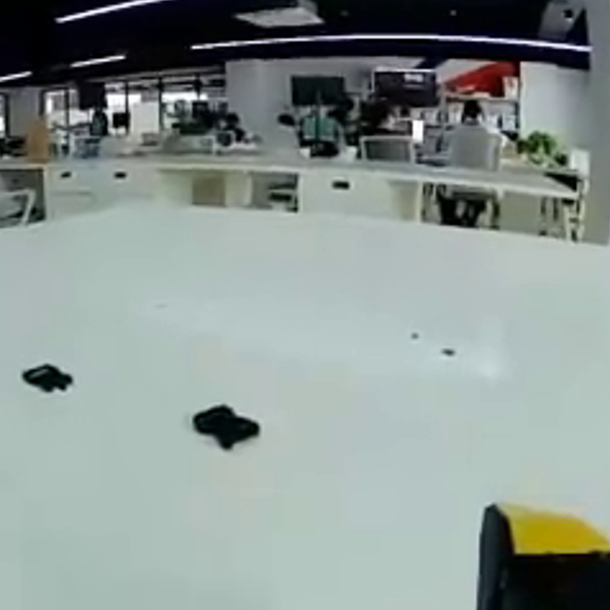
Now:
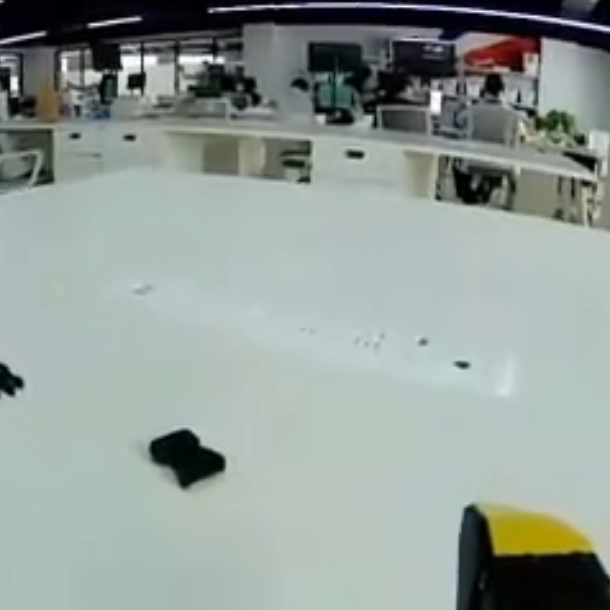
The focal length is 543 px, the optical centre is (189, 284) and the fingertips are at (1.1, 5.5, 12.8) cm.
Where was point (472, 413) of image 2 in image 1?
[476, 407]
